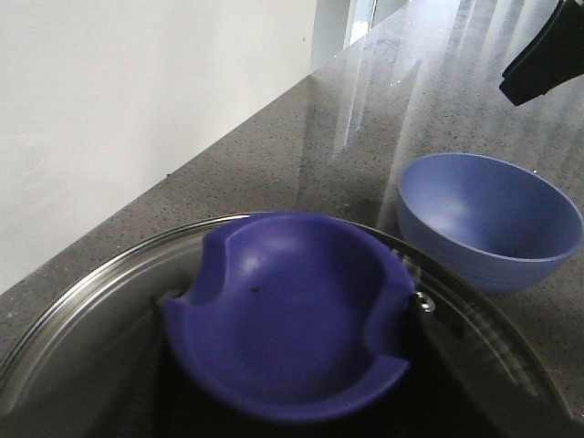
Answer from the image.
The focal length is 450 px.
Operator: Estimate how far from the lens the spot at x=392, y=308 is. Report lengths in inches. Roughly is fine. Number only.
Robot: 4
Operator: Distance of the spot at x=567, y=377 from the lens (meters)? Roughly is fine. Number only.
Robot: 0.32
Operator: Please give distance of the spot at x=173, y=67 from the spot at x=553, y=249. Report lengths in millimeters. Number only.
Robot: 375
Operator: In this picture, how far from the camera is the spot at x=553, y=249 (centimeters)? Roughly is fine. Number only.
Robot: 39
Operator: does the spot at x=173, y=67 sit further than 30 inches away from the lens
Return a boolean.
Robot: False
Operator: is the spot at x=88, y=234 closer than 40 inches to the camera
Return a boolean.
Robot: True
